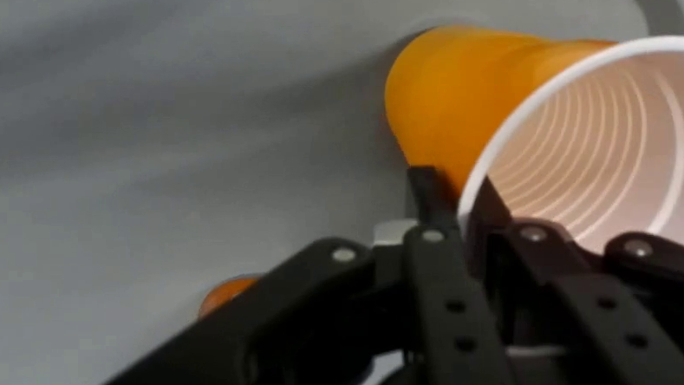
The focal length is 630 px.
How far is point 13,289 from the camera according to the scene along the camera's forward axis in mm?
314

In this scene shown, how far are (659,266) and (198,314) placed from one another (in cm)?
25.3

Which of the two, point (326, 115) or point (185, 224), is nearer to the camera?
point (326, 115)

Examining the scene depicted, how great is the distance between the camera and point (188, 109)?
0.880 feet

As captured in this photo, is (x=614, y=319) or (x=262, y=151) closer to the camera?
(x=614, y=319)

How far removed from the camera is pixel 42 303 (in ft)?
1.048

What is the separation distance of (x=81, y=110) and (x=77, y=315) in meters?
0.115

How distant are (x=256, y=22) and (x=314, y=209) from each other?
93 millimetres

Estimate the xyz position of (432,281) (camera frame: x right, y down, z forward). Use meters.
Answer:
(0.015, 0.014, 0.105)

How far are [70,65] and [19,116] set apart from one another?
34mm

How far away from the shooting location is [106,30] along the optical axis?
248 millimetres

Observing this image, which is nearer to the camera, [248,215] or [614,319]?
[614,319]

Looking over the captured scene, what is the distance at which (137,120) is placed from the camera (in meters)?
0.270

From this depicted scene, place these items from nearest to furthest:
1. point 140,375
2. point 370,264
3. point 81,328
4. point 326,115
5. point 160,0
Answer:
point 140,375
point 370,264
point 160,0
point 326,115
point 81,328

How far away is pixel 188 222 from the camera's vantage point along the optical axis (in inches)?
11.74

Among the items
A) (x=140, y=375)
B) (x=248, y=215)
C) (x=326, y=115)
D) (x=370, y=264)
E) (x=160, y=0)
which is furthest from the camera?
(x=248, y=215)

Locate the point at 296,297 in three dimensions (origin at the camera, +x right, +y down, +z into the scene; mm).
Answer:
(-8, 18, 108)

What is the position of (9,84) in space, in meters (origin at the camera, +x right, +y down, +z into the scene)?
(-0.138, -0.045, 0.258)

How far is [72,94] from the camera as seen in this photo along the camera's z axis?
26.2cm

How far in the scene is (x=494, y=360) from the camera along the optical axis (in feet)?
0.282

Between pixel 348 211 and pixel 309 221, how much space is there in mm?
19

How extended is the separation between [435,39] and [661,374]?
0.170 m

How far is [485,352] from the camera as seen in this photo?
88 mm
